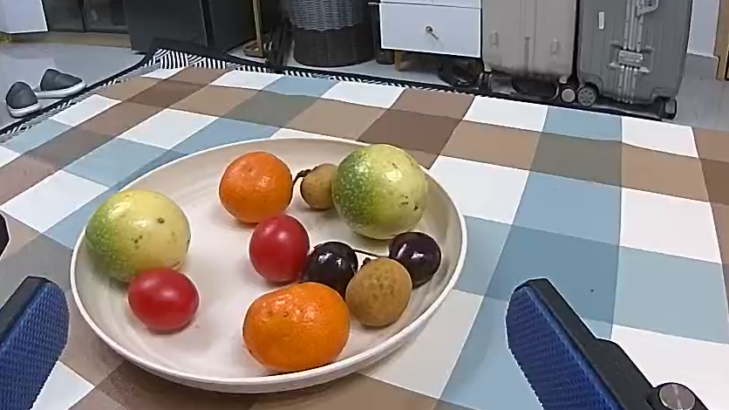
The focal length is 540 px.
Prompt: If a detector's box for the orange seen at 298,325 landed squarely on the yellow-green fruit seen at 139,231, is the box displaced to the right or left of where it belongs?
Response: left

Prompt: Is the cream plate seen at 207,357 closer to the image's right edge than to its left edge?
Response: no

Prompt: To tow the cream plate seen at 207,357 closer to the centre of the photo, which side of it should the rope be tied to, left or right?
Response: right

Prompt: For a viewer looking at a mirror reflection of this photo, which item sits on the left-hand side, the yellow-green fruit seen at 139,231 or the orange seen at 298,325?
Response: the orange

